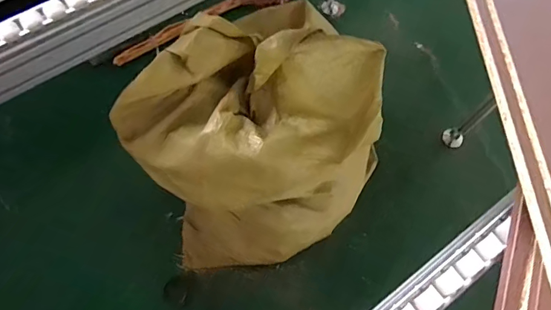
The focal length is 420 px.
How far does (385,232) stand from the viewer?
1.489m

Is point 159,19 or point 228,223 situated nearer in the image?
point 159,19

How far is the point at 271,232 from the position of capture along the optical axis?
1.202 m

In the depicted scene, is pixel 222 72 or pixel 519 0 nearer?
pixel 519 0

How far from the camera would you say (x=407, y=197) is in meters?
1.547

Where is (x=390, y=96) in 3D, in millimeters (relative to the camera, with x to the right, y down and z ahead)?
(475, -240, 1721)

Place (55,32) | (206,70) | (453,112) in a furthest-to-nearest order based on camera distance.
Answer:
(453,112)
(206,70)
(55,32)

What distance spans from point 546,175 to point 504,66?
0.520ft

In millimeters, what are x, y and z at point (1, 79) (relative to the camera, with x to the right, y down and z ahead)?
(-459, -127, 698)

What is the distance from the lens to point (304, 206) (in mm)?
1171

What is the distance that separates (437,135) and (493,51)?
1.062 m

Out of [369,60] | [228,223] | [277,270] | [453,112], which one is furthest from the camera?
[453,112]

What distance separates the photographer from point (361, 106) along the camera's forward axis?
931 millimetres

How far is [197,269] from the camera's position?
140.3 cm

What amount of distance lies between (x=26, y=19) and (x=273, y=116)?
0.564 metres

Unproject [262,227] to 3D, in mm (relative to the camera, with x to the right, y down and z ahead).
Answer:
(-38, 208, 1177)

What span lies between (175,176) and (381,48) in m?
0.566

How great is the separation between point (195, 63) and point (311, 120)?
305 millimetres

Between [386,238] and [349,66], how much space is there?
76.7 cm

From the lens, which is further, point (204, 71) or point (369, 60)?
point (204, 71)

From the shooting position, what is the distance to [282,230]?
3.951ft

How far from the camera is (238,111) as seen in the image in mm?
1015

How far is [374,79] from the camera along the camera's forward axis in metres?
0.908
